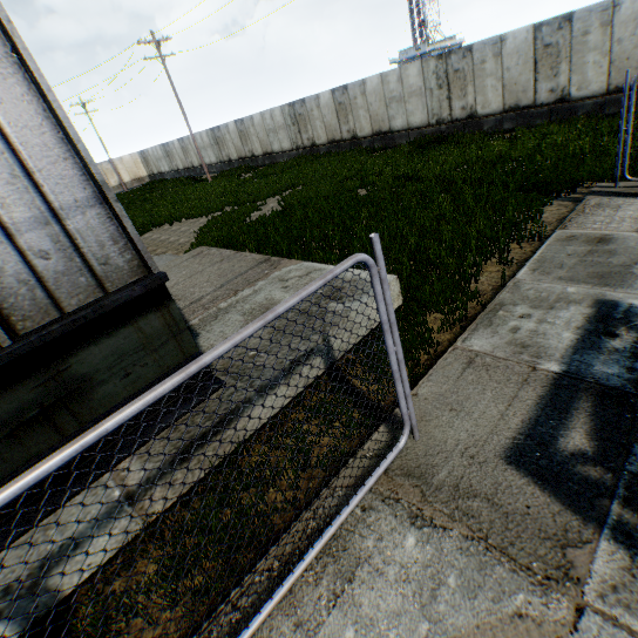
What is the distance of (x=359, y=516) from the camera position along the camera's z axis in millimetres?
3366

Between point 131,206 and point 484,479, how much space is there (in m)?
29.9

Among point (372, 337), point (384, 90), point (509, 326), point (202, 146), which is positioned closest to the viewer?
point (509, 326)

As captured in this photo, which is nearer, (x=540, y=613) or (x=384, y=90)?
(x=540, y=613)

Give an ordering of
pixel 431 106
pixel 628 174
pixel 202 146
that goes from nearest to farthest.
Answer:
1. pixel 628 174
2. pixel 431 106
3. pixel 202 146

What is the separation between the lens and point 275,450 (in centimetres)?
449

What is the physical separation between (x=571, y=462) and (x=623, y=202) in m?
6.44

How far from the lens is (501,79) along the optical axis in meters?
15.2

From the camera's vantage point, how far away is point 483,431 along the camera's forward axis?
373 centimetres

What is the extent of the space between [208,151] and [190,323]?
1288 inches

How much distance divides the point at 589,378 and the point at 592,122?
12.5 m

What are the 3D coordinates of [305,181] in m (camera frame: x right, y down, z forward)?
(-0.63, -6.59, 17.52)

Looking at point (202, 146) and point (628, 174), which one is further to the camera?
point (202, 146)

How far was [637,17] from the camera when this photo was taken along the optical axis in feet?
38.3

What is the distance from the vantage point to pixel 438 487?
11.1 ft

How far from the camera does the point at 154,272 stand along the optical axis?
13.4 ft

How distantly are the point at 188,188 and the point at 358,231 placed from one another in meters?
22.3

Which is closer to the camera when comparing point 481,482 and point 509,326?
point 481,482

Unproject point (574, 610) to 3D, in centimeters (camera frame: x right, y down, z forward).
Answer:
(163, 185, 246)

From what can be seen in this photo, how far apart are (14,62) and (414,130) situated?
750 inches

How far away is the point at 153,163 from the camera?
144 feet

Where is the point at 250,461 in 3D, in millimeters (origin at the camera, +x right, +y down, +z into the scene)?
(-795, 1641, 4464)

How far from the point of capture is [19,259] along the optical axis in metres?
3.51
